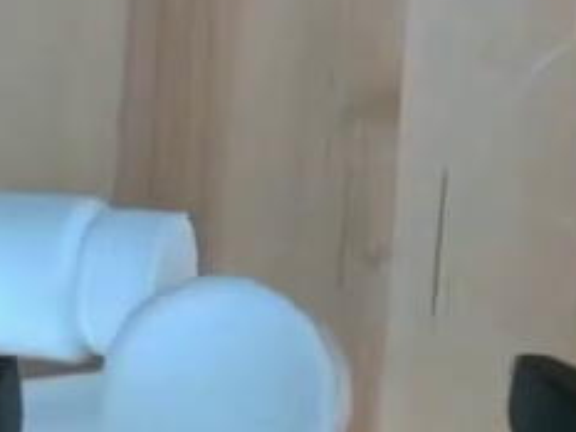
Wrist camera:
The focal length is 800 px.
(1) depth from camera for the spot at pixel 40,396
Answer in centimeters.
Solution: It's roughly 17 centimeters from the lens.
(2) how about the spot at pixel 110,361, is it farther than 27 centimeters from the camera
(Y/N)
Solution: N
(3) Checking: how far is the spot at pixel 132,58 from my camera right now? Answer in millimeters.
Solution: Somewhere near 223 millimeters.
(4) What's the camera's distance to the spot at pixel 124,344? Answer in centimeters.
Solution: Maybe 13 centimeters.
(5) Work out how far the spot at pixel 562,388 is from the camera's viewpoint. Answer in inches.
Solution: It's roughly 4 inches from the lens.
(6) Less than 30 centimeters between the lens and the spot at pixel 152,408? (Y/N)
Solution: Y
